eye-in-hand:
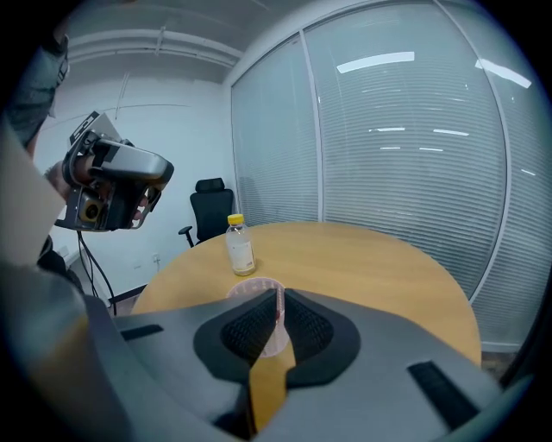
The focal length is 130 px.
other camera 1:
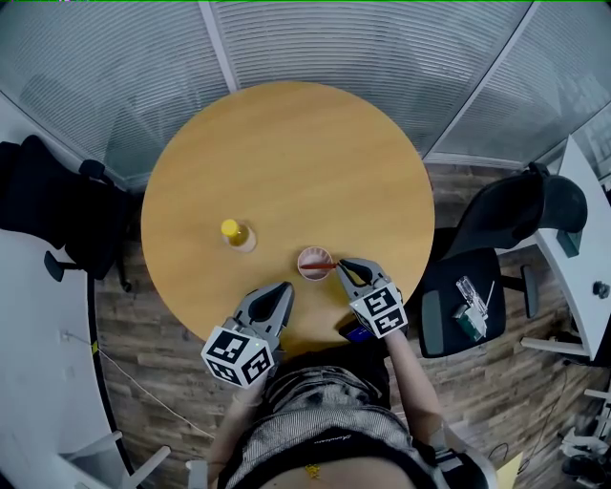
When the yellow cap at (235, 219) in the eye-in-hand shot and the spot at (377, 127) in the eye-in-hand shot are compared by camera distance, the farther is the spot at (377, 127) in the eye-in-hand shot.
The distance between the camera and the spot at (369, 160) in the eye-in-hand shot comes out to 23.7in.
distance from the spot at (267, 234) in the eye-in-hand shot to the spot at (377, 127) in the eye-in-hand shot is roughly 33.8in
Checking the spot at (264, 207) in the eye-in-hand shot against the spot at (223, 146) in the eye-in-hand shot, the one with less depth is the spot at (264, 207) in the eye-in-hand shot.
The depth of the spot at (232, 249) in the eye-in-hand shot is 13.3in.
